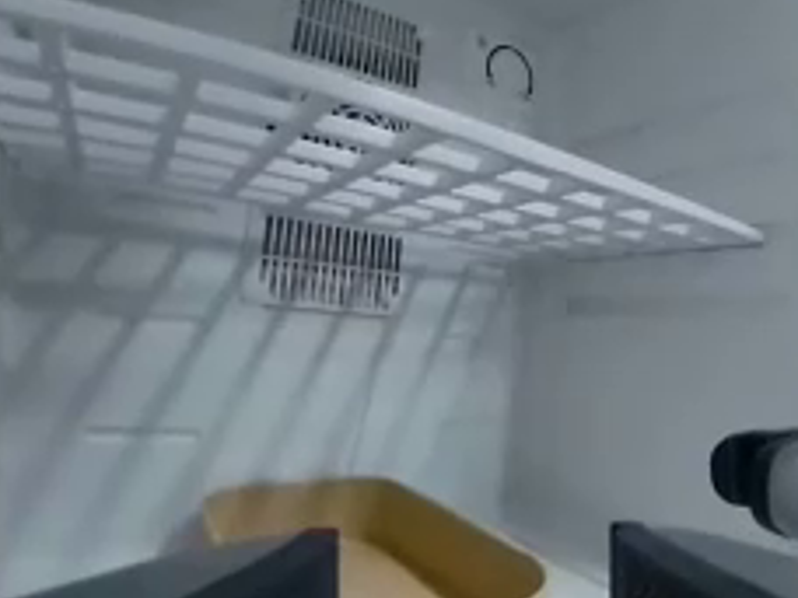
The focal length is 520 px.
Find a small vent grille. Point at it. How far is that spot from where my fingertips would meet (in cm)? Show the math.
Where the fingertips would meet: at (502, 521), depth ≈ 11.0 cm
Small vent grille: at (309, 267), depth ≈ 30.5 cm
Forward = object depth - fingertip depth = 30.5 - 11.0 = 19.5 cm
Right of the fingertips ≈ -10.1 cm
Down from the fingertips ≈ -6.0 cm
Straight-line distance = √(forward² + right² + down²) = √(19.5² + (-10.1)² + (-6.0)²) = 22.8 cm
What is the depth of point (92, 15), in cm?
9.7
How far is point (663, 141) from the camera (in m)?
0.336
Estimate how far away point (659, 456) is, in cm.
31.2
